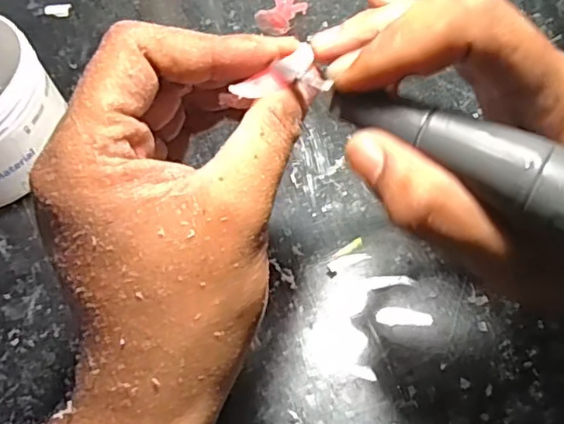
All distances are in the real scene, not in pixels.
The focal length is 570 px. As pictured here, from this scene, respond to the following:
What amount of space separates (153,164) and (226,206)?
0.086 ft

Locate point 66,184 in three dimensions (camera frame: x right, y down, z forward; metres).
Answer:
(-0.060, -0.008, 0.168)

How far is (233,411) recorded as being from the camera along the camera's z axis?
0.25m

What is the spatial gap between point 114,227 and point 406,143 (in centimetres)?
8.9

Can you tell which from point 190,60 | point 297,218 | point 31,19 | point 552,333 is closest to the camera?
point 190,60

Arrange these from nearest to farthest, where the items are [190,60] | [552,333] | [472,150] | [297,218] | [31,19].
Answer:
[472,150]
[190,60]
[552,333]
[297,218]
[31,19]

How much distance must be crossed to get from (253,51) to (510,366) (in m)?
0.17

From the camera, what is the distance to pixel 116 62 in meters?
0.17

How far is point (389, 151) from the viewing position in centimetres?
16.9

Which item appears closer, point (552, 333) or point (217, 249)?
point (217, 249)

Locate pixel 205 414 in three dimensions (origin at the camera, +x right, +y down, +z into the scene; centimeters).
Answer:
(-2.3, 6.3, 19.0)

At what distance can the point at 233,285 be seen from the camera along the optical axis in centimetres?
18.1

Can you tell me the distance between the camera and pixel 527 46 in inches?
5.77

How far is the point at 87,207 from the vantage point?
0.17 meters

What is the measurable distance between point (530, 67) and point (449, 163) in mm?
35

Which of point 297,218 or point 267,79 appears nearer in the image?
point 267,79

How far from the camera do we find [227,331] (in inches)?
7.25

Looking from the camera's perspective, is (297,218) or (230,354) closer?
(230,354)

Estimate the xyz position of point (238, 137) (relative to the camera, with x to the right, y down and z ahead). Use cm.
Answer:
(-1.4, -2.5, 18.9)

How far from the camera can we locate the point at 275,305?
0.27 m

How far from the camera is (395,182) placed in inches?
6.48

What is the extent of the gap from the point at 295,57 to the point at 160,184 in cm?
6.8
